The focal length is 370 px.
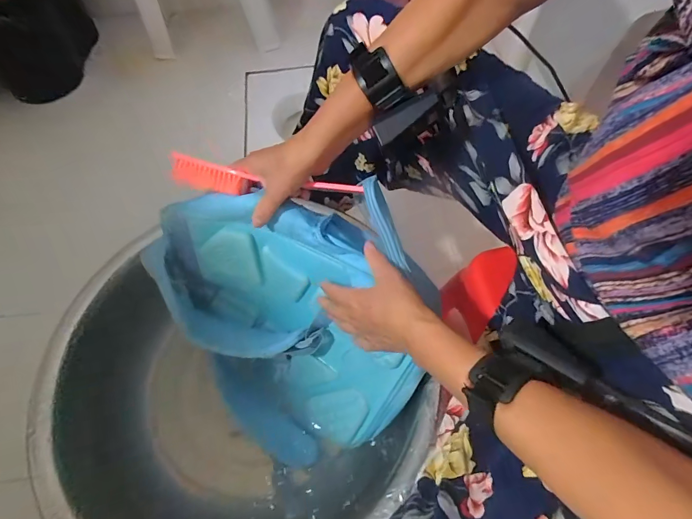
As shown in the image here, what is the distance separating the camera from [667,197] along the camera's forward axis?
0.193 meters

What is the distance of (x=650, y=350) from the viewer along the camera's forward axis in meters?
0.217

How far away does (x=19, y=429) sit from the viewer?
64.9 cm

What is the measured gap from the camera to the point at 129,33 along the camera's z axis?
123.5 centimetres

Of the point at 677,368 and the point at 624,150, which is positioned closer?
the point at 677,368

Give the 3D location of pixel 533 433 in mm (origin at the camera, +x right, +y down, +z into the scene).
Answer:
(119, 111, 235)

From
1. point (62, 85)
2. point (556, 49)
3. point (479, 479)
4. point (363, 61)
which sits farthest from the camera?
point (62, 85)

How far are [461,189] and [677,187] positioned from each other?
295mm

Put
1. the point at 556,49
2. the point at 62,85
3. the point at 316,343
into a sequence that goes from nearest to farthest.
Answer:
the point at 316,343
the point at 556,49
the point at 62,85

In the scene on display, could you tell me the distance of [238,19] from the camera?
137.0 centimetres

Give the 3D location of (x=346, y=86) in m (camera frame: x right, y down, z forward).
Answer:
(0.000, -0.171, 0.364)

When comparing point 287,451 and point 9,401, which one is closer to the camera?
point 287,451

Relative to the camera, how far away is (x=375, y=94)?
0.359 meters

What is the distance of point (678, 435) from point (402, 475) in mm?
301

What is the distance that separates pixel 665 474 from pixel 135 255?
688 mm

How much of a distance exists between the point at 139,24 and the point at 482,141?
1.408 m

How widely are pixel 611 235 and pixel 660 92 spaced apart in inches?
3.42

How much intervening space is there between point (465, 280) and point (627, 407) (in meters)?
0.256

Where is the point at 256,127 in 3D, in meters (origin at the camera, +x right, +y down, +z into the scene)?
(-0.276, -0.409, 1.143)

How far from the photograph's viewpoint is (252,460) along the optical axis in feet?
1.981

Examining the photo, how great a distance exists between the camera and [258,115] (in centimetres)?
113.4

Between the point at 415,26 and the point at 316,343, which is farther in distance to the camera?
the point at 316,343

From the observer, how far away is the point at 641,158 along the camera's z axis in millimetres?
216
